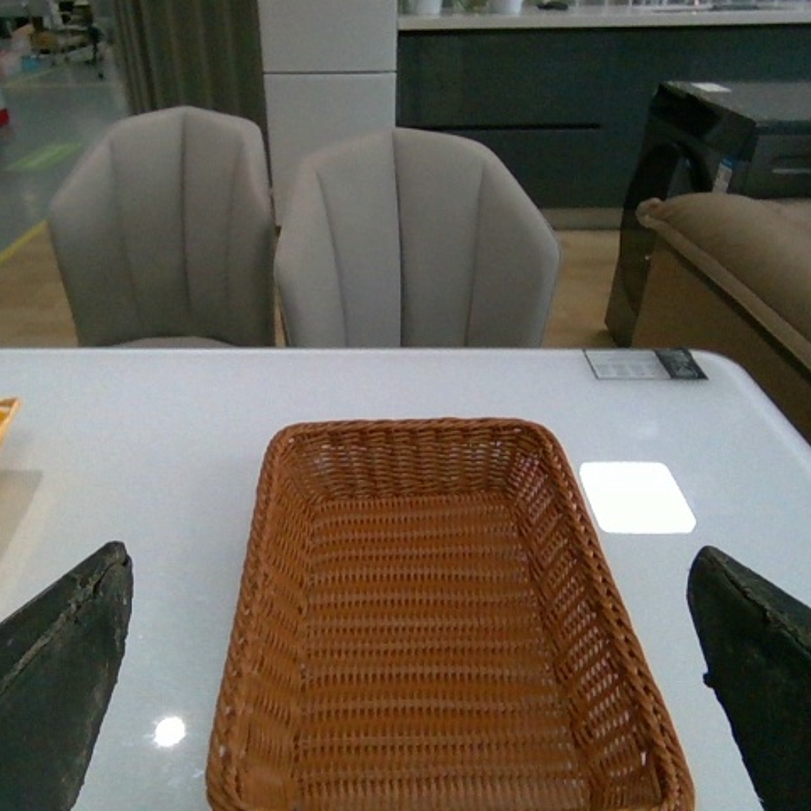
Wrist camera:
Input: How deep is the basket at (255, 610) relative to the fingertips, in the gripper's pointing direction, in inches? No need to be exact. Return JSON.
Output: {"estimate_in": 9}
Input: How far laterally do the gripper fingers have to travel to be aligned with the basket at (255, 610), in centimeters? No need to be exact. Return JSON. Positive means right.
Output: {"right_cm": -7}
